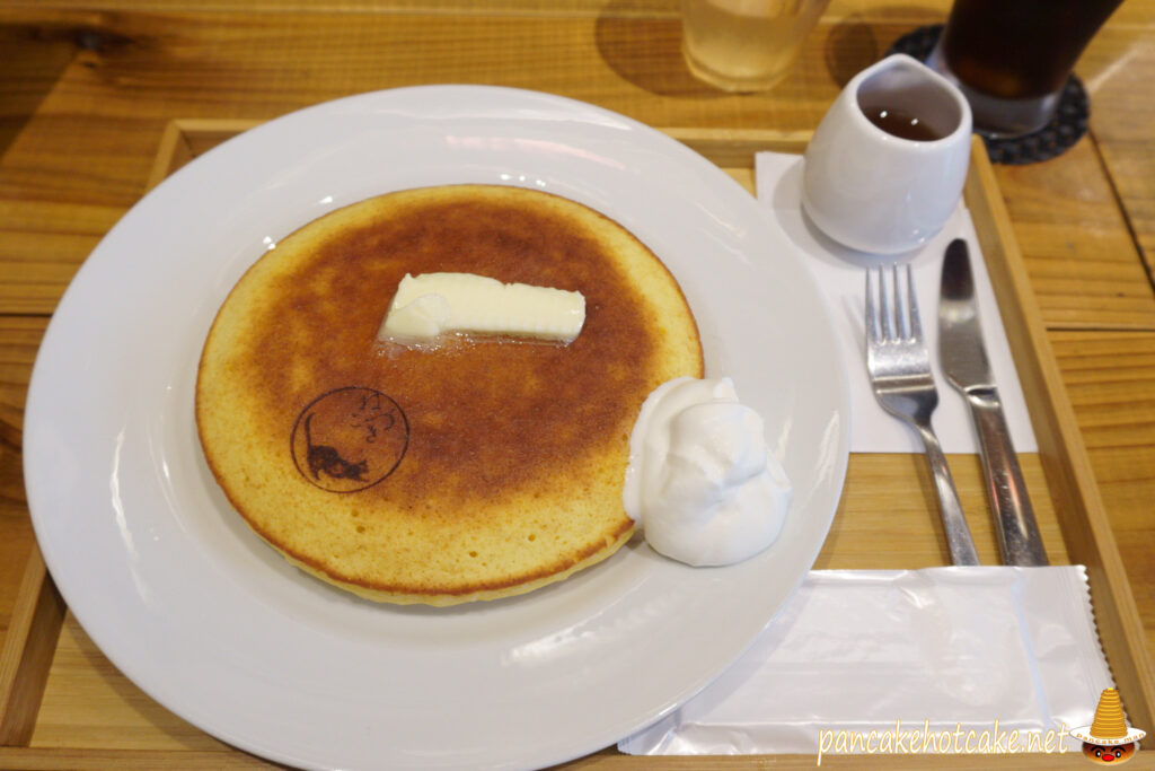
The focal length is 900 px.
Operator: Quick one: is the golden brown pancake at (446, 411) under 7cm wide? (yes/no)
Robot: No.
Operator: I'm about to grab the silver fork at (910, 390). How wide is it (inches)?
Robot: 0.8in.
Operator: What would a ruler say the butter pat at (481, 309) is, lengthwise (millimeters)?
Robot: 61mm.
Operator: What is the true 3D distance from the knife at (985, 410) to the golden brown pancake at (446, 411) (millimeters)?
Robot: 187mm.
